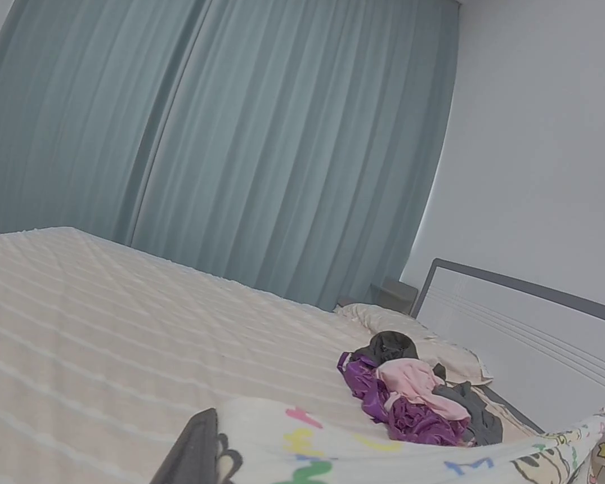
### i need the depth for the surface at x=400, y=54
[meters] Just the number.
1.843

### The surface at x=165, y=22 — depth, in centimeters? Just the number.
146.2

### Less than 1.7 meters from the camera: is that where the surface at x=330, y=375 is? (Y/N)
Y

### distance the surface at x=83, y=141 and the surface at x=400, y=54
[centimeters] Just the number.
214.1

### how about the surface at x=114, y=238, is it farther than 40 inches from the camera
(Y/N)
Y

